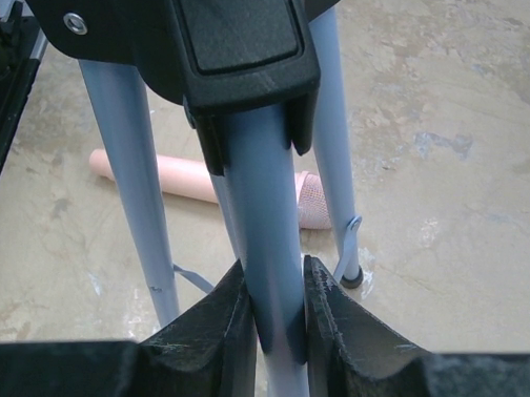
Assuming the fingertips can cover 3 cm in a straight line, is the stand at (267,194) close enough for them to reach? (Y/N) N.
The gripper should back off from the black tripod hub at (188,16); which way should it move sideways? Right.
Relative to the photo, should the stand at (267,194) be pushed down or up so it arrives at the black tripod hub at (188,16)? Up.
